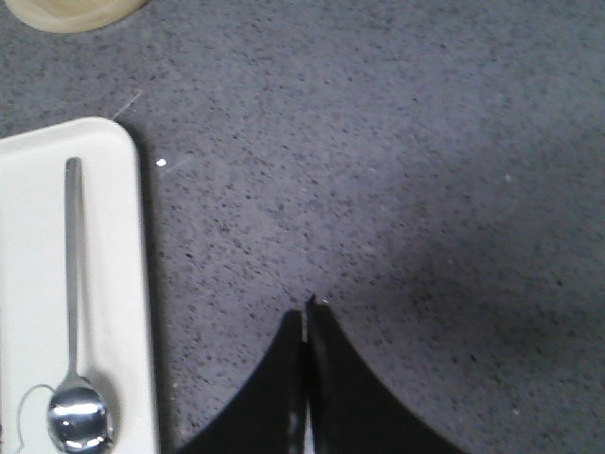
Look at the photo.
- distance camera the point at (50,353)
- 27.5 cm
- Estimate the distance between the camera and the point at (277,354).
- 9.0 cm
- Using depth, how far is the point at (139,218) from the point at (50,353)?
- 9.4 cm
